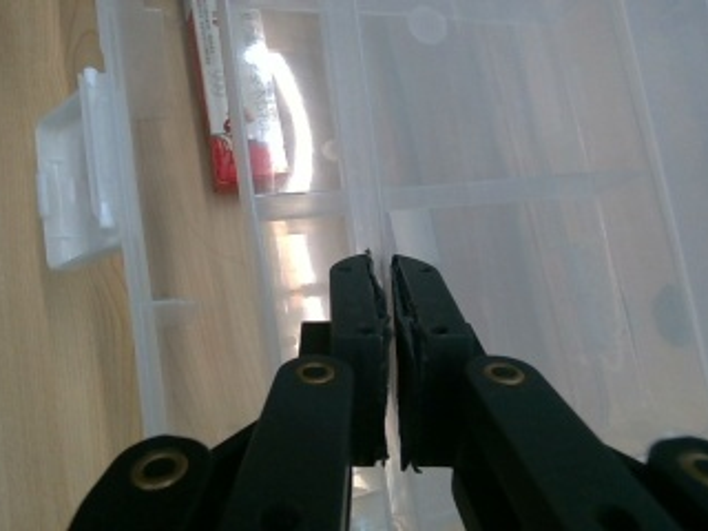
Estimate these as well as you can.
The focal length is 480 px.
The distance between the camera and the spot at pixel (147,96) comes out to 27.7 cm.
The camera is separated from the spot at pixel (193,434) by 25.4 cm.
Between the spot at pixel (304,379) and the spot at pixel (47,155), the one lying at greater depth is the spot at pixel (47,155).
